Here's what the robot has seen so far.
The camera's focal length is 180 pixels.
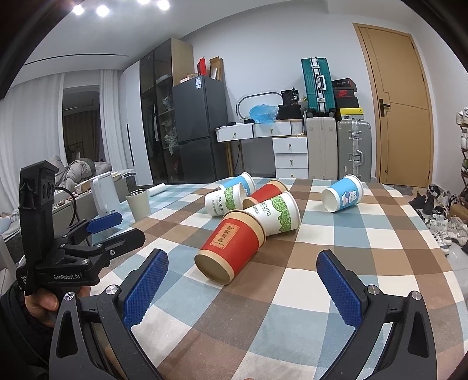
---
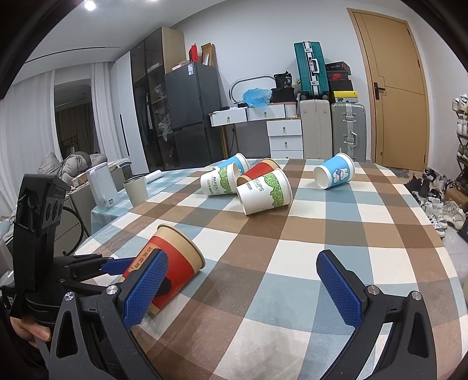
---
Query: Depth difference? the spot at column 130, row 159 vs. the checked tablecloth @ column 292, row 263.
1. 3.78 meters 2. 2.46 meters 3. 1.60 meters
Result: 2.
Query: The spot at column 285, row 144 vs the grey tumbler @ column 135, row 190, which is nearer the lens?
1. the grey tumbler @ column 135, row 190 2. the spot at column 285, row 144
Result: 1.
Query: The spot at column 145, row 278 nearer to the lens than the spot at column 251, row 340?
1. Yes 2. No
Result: 1.
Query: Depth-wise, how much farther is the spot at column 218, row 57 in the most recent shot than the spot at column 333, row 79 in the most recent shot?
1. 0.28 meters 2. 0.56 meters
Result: 2.
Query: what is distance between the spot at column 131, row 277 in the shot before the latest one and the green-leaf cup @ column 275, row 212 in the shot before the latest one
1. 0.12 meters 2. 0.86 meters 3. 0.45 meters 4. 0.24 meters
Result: 4.
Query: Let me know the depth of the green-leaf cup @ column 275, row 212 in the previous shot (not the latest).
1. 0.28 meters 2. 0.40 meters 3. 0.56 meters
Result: 1.
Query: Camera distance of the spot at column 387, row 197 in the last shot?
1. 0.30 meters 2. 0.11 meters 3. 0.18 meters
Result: 1.
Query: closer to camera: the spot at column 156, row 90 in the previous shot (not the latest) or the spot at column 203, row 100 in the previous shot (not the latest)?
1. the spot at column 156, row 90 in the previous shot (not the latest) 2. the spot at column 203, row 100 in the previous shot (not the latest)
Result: 2.
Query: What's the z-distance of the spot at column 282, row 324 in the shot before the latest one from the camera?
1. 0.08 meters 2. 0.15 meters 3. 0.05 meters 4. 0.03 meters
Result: 2.
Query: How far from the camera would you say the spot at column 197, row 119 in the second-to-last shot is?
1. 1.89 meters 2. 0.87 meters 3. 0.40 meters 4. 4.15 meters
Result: 1.
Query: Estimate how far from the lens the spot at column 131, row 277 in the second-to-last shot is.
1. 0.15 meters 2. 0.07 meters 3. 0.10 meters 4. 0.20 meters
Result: 2.
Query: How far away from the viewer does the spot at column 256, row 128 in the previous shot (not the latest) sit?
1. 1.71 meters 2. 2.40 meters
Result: 1.
